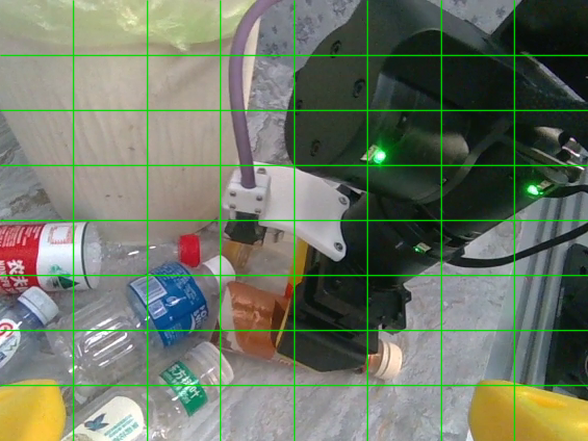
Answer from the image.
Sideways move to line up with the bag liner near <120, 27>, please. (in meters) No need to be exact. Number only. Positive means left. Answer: +0.08
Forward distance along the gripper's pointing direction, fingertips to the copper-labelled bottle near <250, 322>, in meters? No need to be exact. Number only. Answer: 0.20
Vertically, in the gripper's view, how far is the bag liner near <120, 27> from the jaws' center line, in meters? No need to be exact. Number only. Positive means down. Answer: -0.09
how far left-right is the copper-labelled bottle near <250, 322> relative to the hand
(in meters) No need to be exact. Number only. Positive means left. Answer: +0.01
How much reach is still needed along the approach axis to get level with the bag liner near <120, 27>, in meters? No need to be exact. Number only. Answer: 0.20
